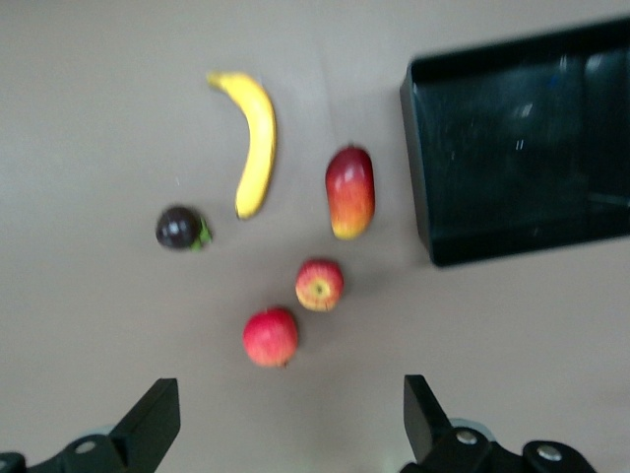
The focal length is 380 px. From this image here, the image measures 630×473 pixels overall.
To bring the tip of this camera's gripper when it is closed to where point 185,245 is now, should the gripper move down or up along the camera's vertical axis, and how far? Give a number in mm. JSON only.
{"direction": "up", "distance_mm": 55}

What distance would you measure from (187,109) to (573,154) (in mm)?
530

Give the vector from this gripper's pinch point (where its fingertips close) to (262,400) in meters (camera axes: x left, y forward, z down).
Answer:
(0.080, 0.451, 0.196)

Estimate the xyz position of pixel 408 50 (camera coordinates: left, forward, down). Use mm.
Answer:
(-117, 495, -248)

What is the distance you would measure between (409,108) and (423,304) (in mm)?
284

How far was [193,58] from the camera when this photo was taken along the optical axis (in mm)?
500

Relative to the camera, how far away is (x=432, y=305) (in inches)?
22.56

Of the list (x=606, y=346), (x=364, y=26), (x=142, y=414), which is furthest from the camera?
(x=606, y=346)

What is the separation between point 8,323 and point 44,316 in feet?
0.198

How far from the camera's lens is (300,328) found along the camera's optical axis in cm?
58.5

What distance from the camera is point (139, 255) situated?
563 mm

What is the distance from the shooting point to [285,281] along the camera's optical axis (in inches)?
22.35

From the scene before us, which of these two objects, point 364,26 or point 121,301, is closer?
point 364,26

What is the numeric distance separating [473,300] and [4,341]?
2.408ft

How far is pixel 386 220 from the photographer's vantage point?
1.790ft

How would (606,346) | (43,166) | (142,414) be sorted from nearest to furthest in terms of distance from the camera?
(142,414) < (43,166) < (606,346)

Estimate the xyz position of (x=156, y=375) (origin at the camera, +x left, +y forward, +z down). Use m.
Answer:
(0.260, 0.609, 0.217)

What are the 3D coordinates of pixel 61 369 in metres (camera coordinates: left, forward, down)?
(0.413, 0.609, 0.206)

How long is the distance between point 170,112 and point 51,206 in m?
0.226

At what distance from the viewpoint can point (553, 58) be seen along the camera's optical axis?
48.5 centimetres

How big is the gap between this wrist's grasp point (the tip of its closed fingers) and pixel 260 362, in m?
0.391

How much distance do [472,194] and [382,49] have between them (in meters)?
0.231

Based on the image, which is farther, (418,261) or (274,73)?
(418,261)

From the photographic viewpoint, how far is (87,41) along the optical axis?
49.8cm

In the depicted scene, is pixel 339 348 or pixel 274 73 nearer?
pixel 274 73

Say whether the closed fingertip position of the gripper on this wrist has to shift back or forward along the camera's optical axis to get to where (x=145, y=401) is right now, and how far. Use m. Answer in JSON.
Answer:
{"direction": "back", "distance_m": 0.036}

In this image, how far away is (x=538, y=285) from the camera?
56.4cm
